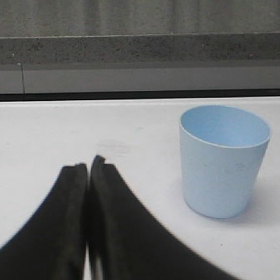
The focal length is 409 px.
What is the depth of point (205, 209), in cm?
36.7
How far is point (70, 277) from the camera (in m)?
0.07
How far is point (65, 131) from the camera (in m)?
0.51
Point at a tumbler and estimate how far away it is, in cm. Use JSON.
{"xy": [222, 159], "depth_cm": 33.3}
